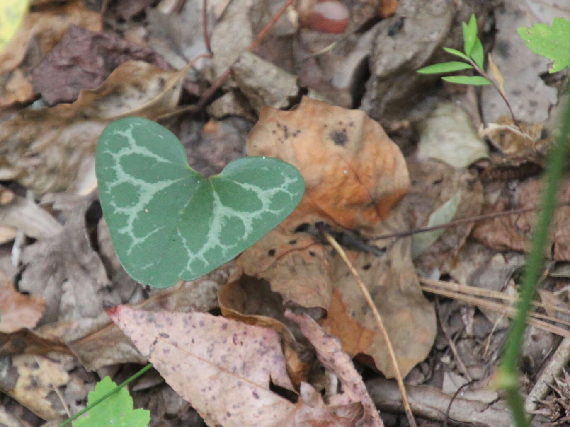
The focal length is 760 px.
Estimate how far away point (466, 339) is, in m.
0.238
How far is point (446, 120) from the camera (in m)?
0.268
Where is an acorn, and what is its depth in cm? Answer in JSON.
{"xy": [322, 13], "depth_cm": 29.3}
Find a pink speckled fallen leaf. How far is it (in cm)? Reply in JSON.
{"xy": [215, 367], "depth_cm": 22.8}
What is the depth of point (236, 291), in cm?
24.3
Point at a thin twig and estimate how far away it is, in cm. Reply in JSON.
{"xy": [471, 218], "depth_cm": 24.4}
